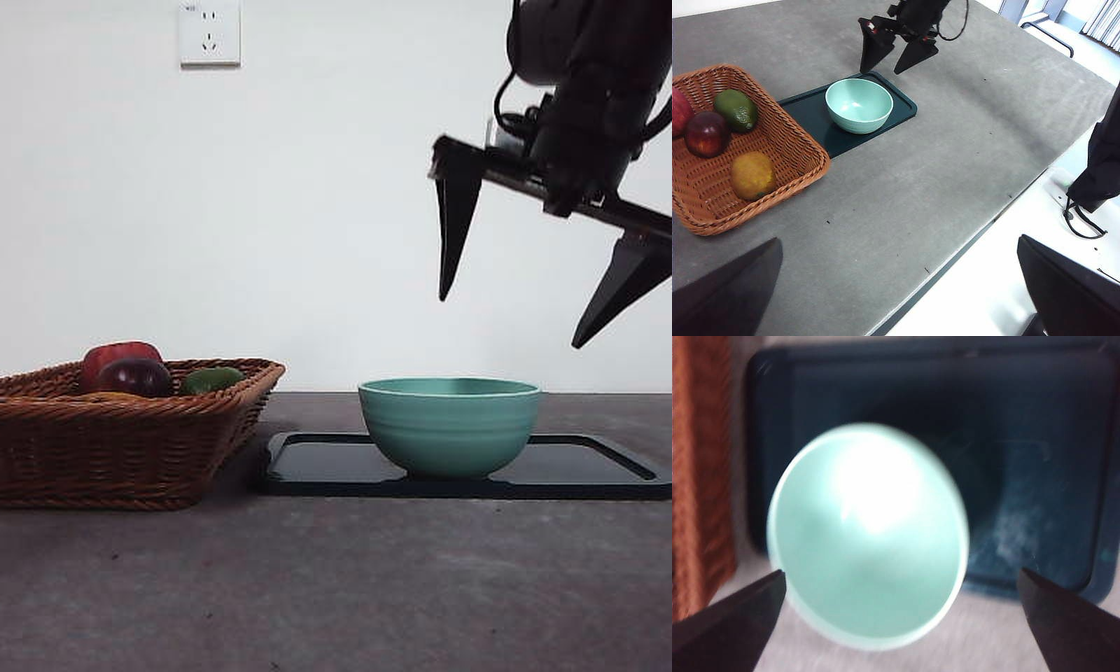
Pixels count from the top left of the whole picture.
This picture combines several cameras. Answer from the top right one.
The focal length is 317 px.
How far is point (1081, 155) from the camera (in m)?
0.684
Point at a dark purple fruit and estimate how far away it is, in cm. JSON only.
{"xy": [707, 133], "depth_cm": 45.0}
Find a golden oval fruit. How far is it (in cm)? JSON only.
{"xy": [753, 176], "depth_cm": 42.6}
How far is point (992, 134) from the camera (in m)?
0.671
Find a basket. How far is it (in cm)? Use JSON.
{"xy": [806, 151], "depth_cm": 47.7}
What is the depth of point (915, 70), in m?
0.768
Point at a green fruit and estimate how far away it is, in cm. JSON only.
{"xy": [737, 110], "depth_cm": 49.0}
